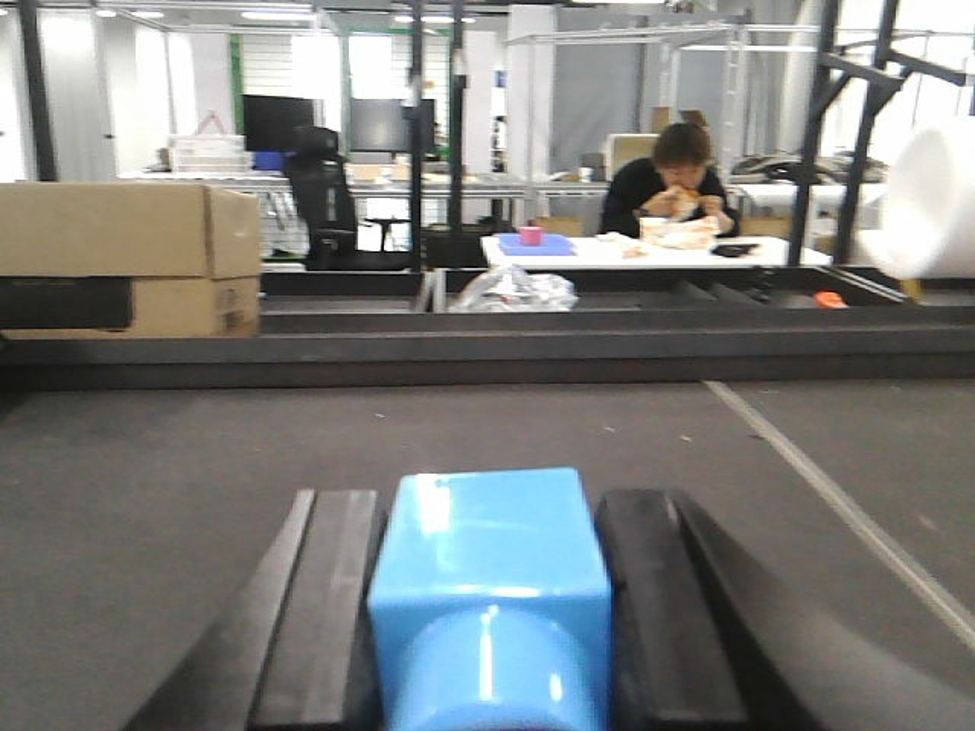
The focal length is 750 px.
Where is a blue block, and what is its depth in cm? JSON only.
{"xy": [489, 558], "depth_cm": 9.0}
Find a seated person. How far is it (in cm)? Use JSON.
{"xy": [671, 166], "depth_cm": 239.9}
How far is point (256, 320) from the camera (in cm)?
125.4
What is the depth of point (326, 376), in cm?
107.0
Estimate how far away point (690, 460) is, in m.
0.858
